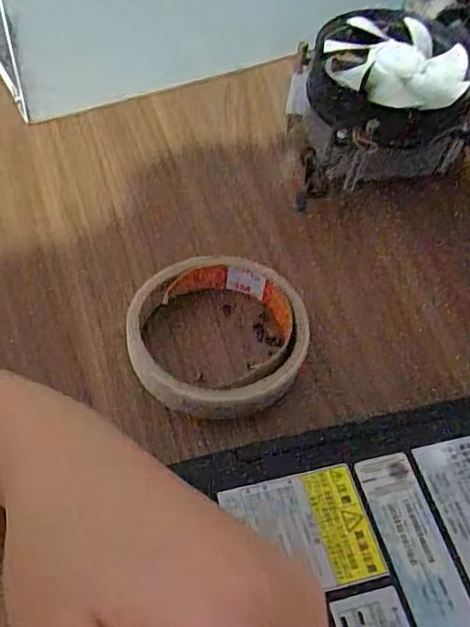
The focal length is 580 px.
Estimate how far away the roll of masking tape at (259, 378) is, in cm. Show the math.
Endpoints: (125, 337), (310, 337)
Physical span ~ 9.4 cm
Apparent span = 310 - 125 = 185 px
Distance = focal length * physical span / apparent span = 580 * 9.4 / 185 = 29.5 cm
